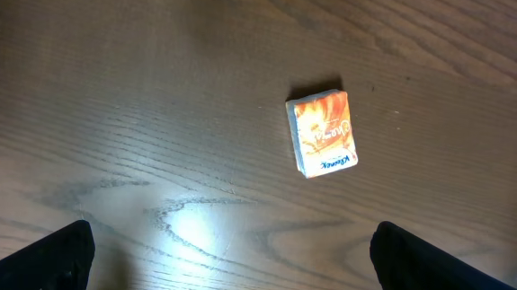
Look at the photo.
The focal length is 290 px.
gripper aperture needed for the orange box seen at x=317, y=112?
Answer: Somewhere near 0.053 m.
What does the orange box seen at x=317, y=112 measure lengthwise?
Answer: Maybe 0.075 m.
